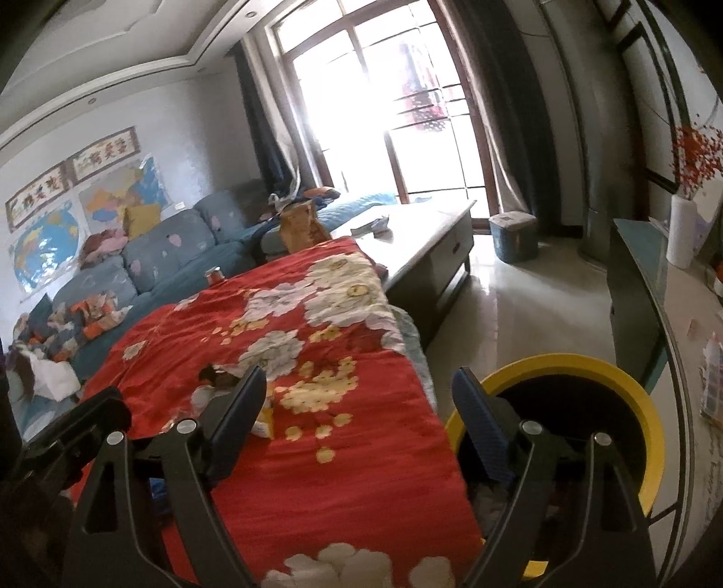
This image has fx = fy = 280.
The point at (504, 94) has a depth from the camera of 115.6 centimeters.
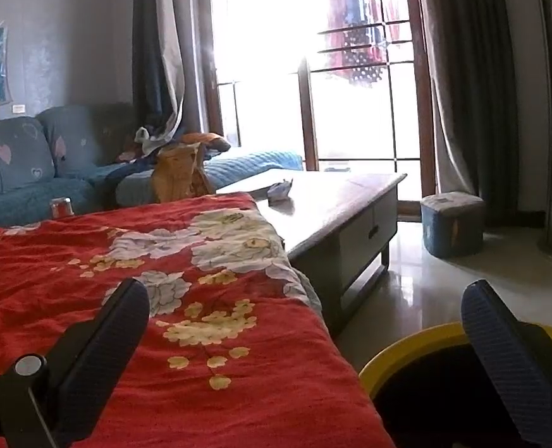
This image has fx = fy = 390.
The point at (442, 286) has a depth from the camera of 145.6 centimeters.
